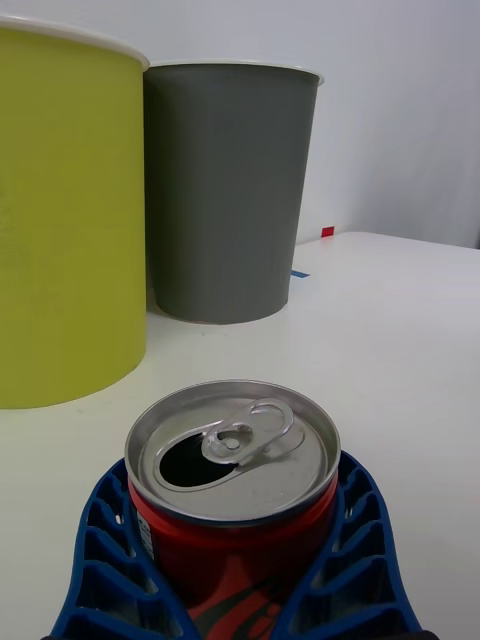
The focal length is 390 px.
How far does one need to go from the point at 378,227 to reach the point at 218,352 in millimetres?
694

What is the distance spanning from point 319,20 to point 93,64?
0.53 metres

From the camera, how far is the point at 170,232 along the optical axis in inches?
15.06

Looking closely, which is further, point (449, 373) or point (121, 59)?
point (449, 373)

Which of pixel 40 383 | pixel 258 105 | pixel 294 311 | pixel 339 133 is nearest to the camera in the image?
pixel 40 383

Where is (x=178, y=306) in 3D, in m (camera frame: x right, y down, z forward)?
(-0.064, -0.017, 0.421)

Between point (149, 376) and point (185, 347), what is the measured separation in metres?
0.06

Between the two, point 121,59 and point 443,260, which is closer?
point 121,59

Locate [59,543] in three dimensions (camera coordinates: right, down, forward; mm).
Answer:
(-86, 106, 186)

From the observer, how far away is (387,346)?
0.36m

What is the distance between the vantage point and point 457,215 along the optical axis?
4.088ft

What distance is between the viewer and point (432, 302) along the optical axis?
463 millimetres

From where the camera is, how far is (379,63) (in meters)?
0.72

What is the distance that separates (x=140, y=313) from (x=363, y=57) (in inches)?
25.63

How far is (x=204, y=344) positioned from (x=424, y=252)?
0.48 meters

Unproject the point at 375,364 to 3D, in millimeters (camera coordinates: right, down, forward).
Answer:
(117, 36, 337)

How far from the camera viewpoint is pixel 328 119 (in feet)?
2.20

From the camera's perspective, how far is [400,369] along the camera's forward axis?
1.074 feet

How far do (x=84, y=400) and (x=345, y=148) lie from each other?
0.66 meters

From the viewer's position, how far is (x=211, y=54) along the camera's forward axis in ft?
1.59

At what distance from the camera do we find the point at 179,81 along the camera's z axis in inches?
12.17

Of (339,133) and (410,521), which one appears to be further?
(339,133)

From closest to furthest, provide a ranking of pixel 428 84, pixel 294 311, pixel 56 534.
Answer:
pixel 56 534 < pixel 294 311 < pixel 428 84
